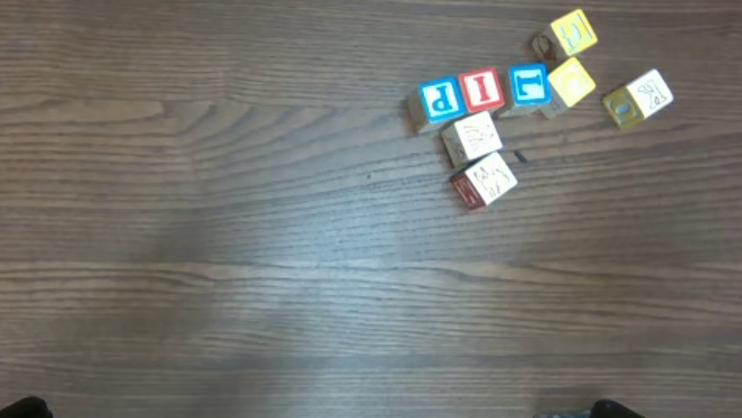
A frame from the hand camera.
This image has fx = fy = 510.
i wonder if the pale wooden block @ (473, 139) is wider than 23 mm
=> yes
